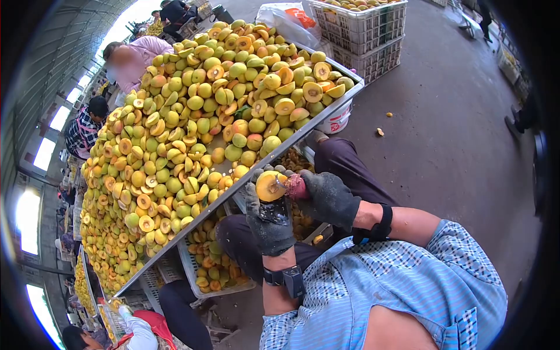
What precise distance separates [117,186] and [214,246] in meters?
0.488

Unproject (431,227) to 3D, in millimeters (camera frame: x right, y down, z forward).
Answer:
(285, 92, 219)

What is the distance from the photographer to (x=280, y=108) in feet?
1.673

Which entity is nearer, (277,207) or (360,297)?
(360,297)

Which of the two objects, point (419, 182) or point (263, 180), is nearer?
point (263, 180)

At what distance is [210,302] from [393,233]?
1.044m

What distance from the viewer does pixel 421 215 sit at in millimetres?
240

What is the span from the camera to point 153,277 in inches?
36.72

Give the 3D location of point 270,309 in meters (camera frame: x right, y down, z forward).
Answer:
(-0.007, 0.290, 0.313)

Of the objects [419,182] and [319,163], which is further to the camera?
[419,182]

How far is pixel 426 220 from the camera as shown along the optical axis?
9.04 inches

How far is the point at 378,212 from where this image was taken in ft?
0.880

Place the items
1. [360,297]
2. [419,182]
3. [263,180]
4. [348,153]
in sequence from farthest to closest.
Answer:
[419,182]
[348,153]
[263,180]
[360,297]

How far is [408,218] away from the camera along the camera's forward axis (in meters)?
0.245

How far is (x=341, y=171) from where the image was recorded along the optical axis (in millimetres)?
436

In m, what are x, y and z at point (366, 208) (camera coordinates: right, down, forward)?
(0.161, 0.055, 0.279)

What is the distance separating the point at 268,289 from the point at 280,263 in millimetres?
68

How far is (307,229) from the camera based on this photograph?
2.317ft

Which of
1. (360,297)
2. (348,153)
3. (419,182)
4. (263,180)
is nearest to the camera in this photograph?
(360,297)

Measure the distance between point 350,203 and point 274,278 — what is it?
0.195 meters

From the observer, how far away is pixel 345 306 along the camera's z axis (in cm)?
18.1

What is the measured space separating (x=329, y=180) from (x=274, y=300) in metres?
0.269

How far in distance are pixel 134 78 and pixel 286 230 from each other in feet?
4.753
